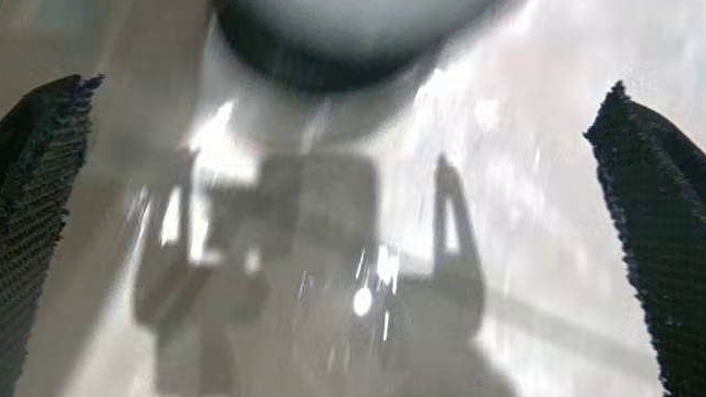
Say the depth of point 212,134.
274 mm
Depth estimate for point 565,301, please.
301 mm
Estimate how far from the lens point 71,1 is.
264 mm
the depth at point 618,56?
309 mm
From where this photo was taken, how far away is point 163,359?
269 mm
Between point 698,205 and point 484,393, which is nearer the lens?
point 698,205
